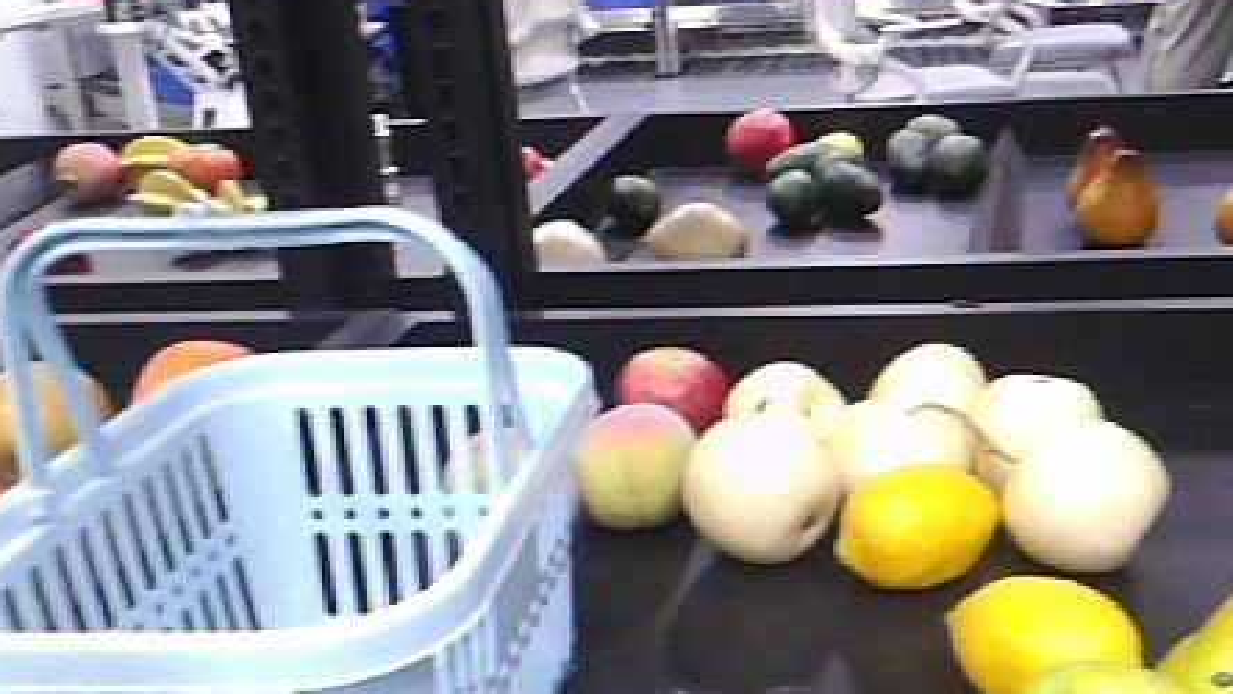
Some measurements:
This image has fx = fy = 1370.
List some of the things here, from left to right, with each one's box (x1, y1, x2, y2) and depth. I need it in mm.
1. red apple: [616, 344, 730, 433]; 876 mm
2. yellow lemon: [836, 464, 1000, 589]; 700 mm
3. white round fruit: [1003, 419, 1169, 572]; 701 mm
4. brown pear: [1066, 125, 1127, 205]; 1353 mm
5. brown pear: [1075, 147, 1161, 247]; 1277 mm

